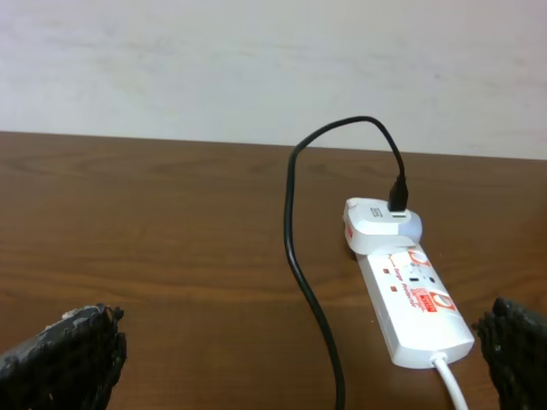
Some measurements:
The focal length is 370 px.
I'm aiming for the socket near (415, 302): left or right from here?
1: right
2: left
1: right
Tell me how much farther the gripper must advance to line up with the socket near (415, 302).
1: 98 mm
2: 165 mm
2: 165 mm
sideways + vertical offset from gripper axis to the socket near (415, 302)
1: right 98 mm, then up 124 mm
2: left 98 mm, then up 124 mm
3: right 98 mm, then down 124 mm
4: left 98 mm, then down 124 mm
3: right 98 mm, then down 124 mm
